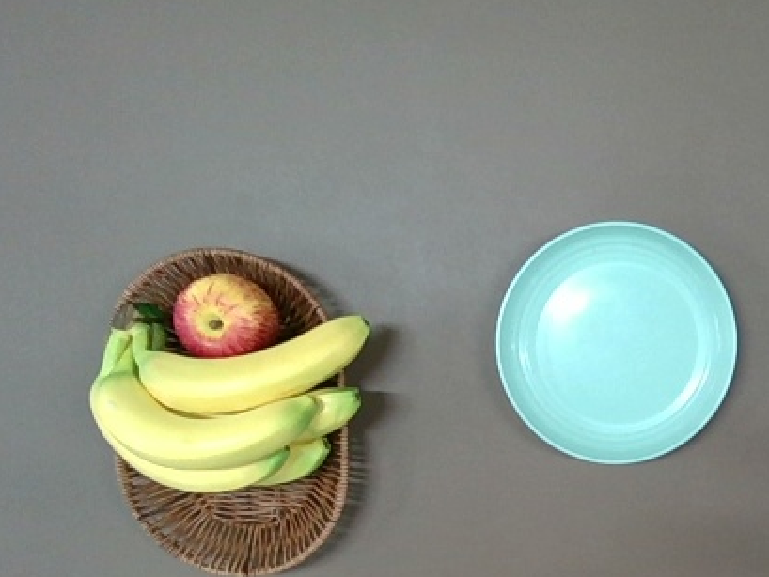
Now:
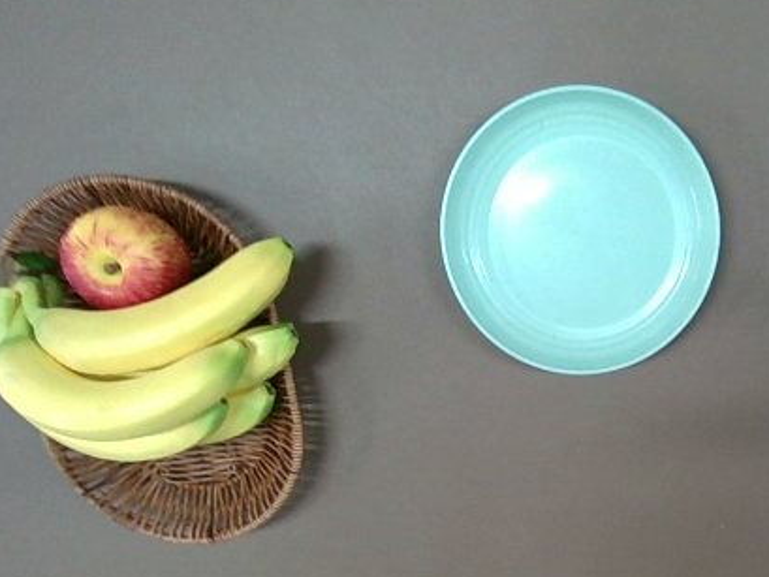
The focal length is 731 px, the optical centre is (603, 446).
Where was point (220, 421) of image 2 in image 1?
[280, 466]
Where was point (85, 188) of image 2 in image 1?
[204, 258]
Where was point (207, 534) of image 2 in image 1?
[242, 570]
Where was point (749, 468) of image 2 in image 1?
[743, 567]
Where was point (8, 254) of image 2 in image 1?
[129, 303]
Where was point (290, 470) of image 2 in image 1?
[330, 519]
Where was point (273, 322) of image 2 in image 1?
[340, 386]
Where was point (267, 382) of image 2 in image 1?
[326, 437]
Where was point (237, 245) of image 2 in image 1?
[322, 317]
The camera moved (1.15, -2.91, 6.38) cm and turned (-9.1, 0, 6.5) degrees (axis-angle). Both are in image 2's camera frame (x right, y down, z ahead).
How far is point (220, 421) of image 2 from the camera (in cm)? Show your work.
Same point in image 1: (280, 466)
Lens distortion: small
With the camera's turn undone = (280, 466) rotated by (9.1, 0, -6.5) degrees = (276, 386)
Shift in x = 276 − 220 = 56 px
Pixels from centre = 276 − 603 = -327 px
Depth = (focal length × move right − pixels from centre × move ahead) ÷ shift = (731 × 1.15 − (-327) × 6.38) ÷ 56 = (840.65 − (-2086.26)) ÷ 56 = 2926.91 ÷ 56 = 52.3 cm
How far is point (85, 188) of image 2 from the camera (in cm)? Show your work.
Same point in image 1: (204, 258)
Lens distortion: small
With the camera's turn undone = (204, 258) rotated by (9.1, 0, -6.5) degrees = (157, 178)
Shift in x = 157 − 85 = 72 px
Pixels from centre = 157 − 603 = -446 px
Depth = (focal length × move right − pixels from centre × move ahead) ÷ shift = (731 × 1.15 − (-446) × 6.38) ÷ 72 = (840.65 − (-2845.48)) ÷ 72 = 3686.13 ÷ 72 = 51.2 cm
